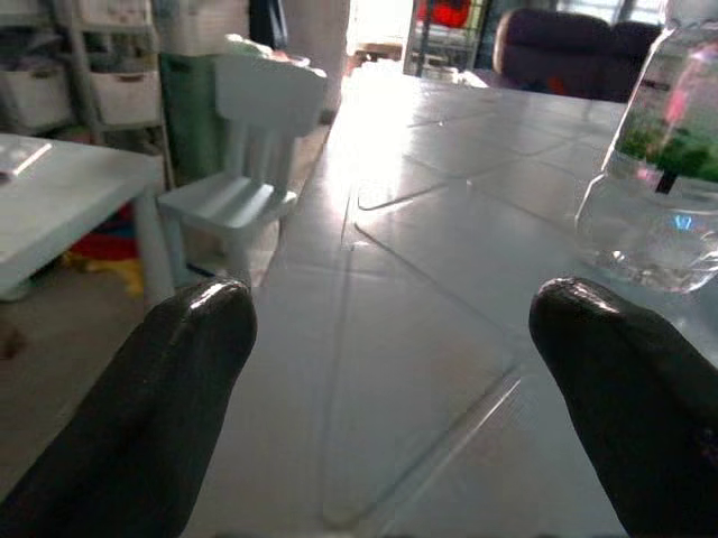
In terms of depth, which comes first from the camera: the surface at <315, 451> or the surface at <611, 213>?
Options: the surface at <315, 451> | the surface at <611, 213>
the surface at <315, 451>
I want the one farther from the camera, the surface at <631, 164> or the surface at <444, 418>.
Options: the surface at <631, 164> | the surface at <444, 418>
the surface at <631, 164>
Please tell me the depth of the surface at <381, 497> as seen from the camera.
Options: 11.2 cm | 22.4 cm
11.2 cm
What's the camera's distance to the surface at <202, 223>?
Options: 110.5 cm | 204.8 cm
110.5 cm
Tell me how far into the scene the surface at <666, 293> sits, measured from the camera.
Options: 20.2 cm | 32.2 cm
20.2 cm
